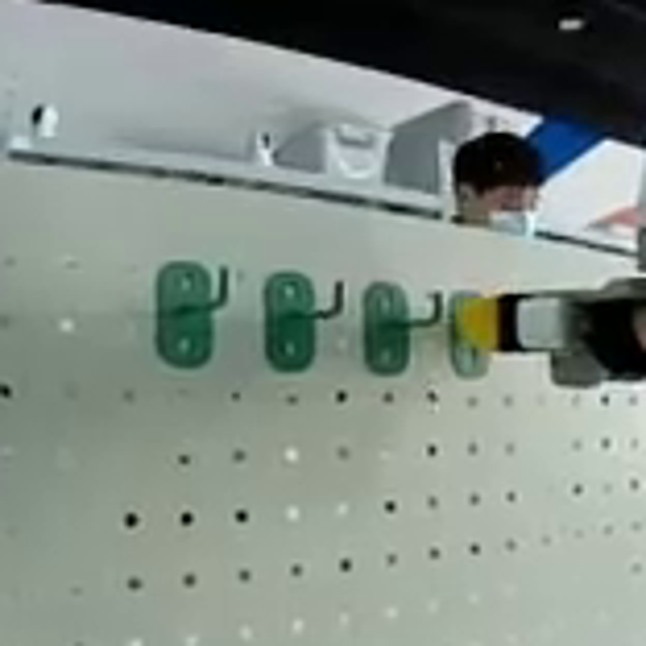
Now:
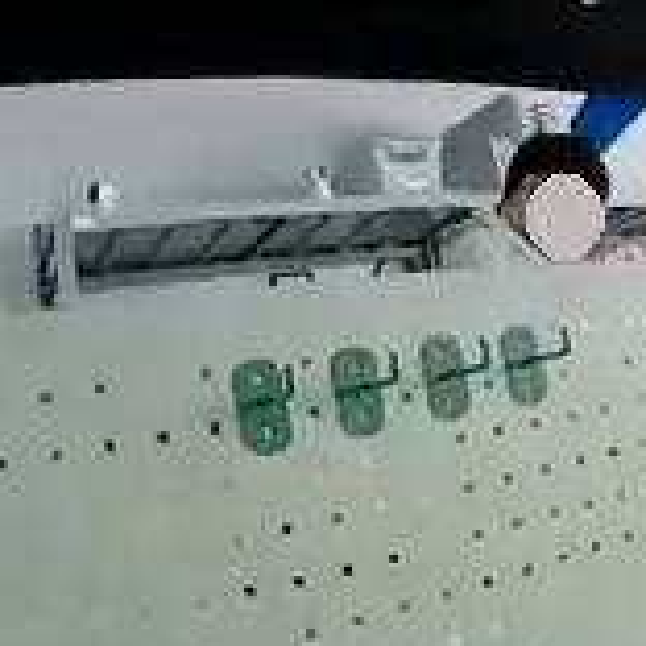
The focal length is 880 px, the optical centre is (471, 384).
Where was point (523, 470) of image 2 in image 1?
[450, 445]
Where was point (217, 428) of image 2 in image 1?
[131, 331]
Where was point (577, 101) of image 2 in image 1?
[532, 123]
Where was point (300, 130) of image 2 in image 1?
[252, 98]
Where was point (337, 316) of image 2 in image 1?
[281, 236]
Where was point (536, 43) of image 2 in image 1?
[502, 57]
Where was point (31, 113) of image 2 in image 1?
out of view
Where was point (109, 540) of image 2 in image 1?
out of view
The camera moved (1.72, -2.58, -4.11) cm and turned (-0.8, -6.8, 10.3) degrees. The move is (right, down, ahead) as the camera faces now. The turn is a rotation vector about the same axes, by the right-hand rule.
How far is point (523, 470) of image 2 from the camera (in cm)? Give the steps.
Match in image 1: (450, 445)
Lens distortion: small
With the camera's turn undone = (450, 445) rotated by (0.8, 6.8, -10.3) degrees = (564, 426)
Parallax in y = 426 - 470 = -44 px
Pixels from centre = 426 - 384 = 42 px
Depth = (focal length * move down - pixels from centre * move ahead) / parallax = (880 * (-2.58) - 42 * (-4.11)) / (-44) = (-2270.4 - (-172.62)) / (-44) = -2097.78 / (-44) = 47.7 cm
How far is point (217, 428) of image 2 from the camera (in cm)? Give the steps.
Match in image 1: (131, 331)
Lens distortion: too large to triangulate
Estimated depth ~ 39.5 cm
